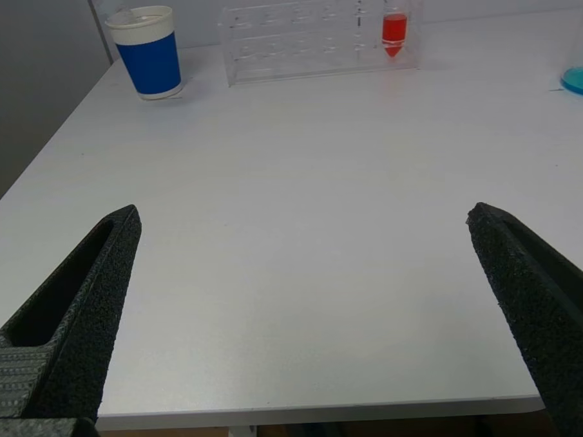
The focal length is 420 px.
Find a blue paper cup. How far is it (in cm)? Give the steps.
Pixel: (141, 27)
Endpoints: (121, 57), (176, 49)
Apparent size = √((176 - 121)² + (57 - 49)²) = 56 px
Real size ≈ 6.4 cm
Depth = focal length × real size / apparent size = 420 × 6.4 / 56 = 48.0 cm
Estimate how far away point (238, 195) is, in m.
0.35
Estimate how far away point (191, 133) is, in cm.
43.9
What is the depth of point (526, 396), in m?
0.20
